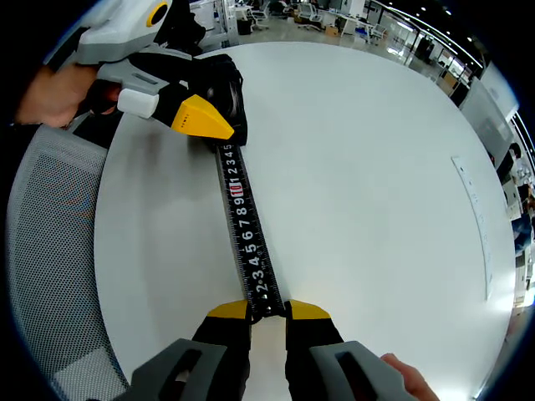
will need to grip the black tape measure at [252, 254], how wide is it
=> Approx. 2.2 centimeters
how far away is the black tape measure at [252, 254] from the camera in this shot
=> Approx. 11.4 centimeters
